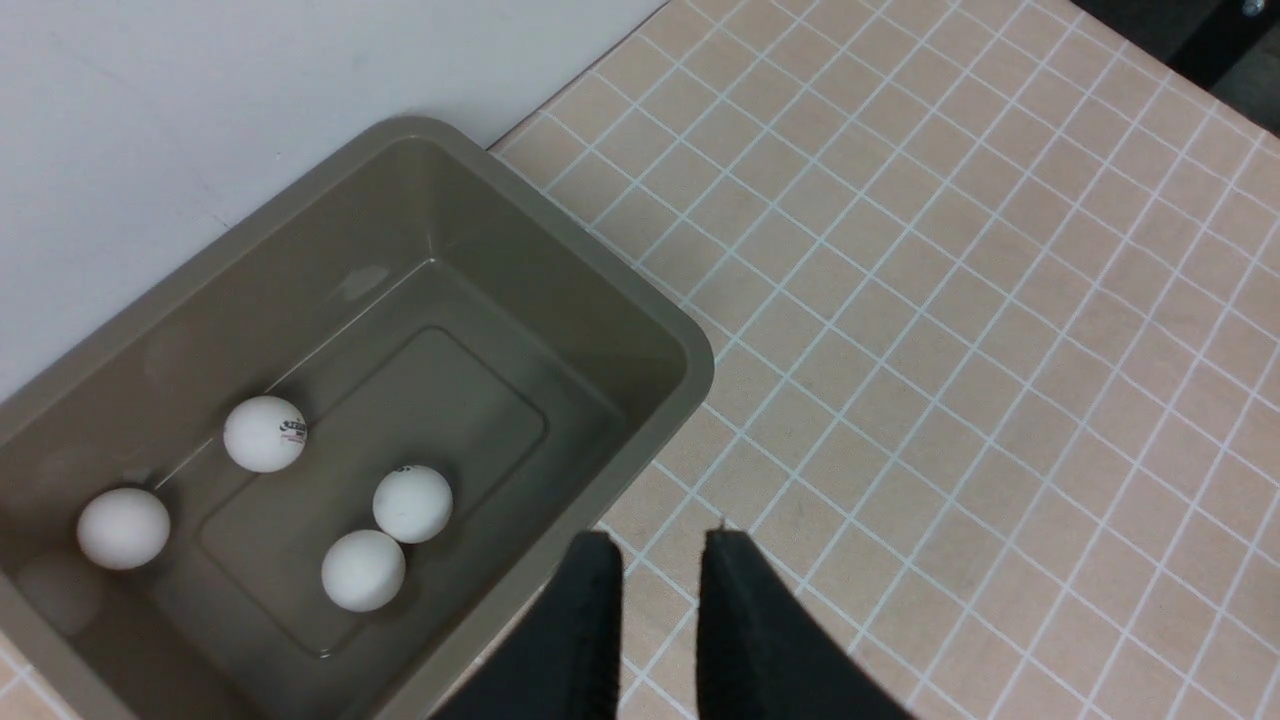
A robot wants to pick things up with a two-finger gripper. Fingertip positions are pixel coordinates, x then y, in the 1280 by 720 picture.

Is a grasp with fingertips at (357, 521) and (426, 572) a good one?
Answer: Yes

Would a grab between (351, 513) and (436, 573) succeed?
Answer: Yes

